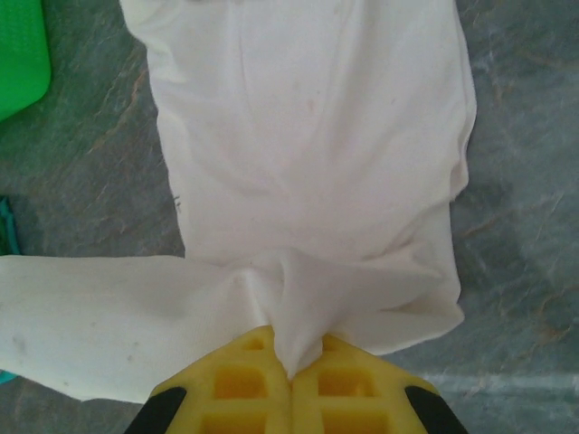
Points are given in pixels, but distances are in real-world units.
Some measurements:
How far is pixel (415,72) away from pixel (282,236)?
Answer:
Roughly 148 mm in a straight line.
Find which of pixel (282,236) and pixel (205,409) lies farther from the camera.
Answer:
That would be pixel (282,236).
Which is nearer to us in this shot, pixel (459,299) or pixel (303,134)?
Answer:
Pixel (459,299) is nearer.
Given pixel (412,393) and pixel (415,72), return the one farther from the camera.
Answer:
Pixel (415,72) is deeper.
